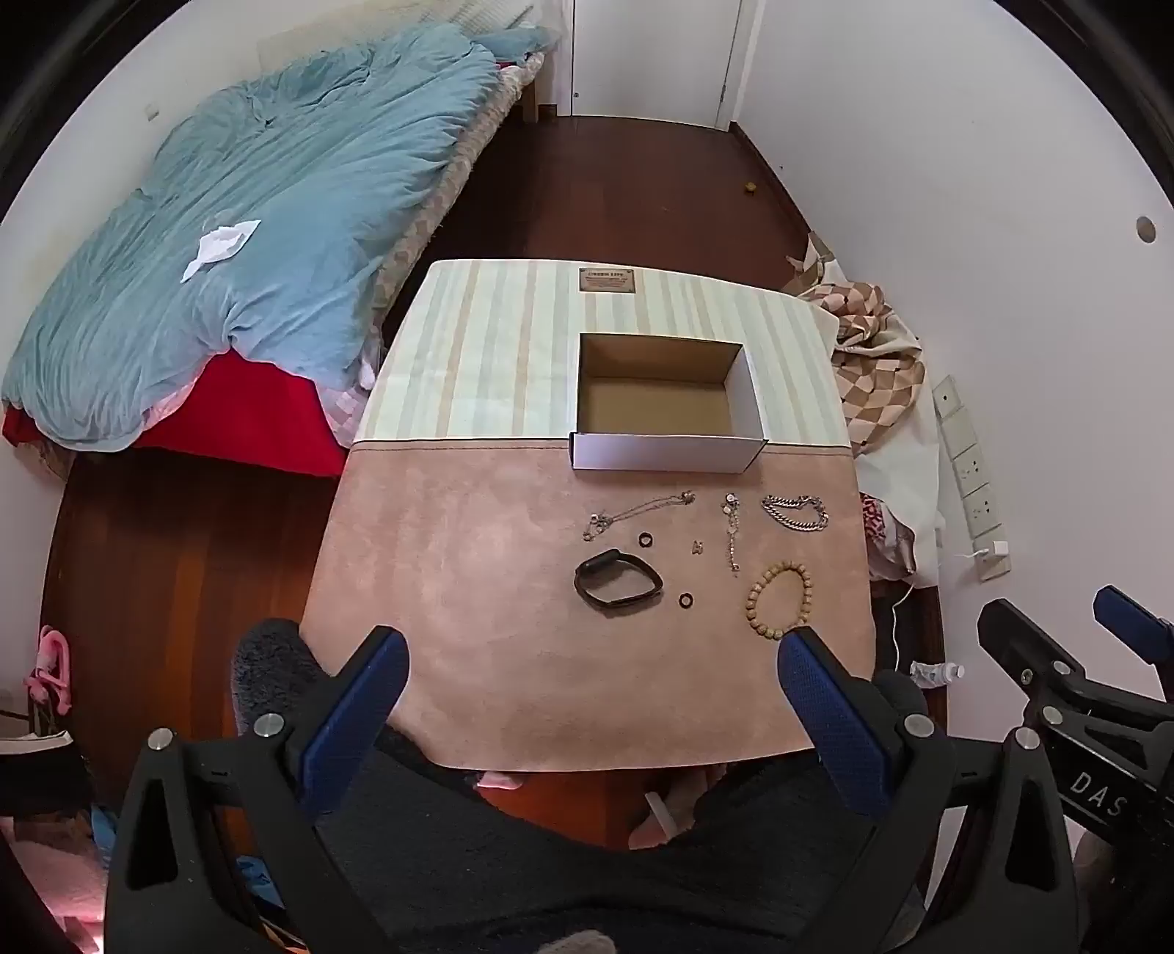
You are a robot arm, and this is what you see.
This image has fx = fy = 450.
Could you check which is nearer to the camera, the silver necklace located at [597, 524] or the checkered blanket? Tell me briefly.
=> Going with the silver necklace.
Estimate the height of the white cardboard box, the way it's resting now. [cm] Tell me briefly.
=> Its top is 7.0 cm up.
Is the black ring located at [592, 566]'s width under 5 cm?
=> no
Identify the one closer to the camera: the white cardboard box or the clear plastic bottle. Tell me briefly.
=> The white cardboard box is the nearer one.
